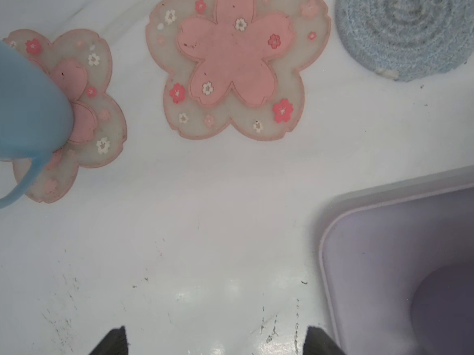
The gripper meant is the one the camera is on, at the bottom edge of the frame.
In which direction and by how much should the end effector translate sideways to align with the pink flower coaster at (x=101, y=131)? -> 10.5 cm left
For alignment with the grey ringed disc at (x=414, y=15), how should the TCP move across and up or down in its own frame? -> 15.1 cm right / 10.7 cm up
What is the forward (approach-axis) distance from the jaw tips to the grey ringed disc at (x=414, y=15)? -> 18.0 cm
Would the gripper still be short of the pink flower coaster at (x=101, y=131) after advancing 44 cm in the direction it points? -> No
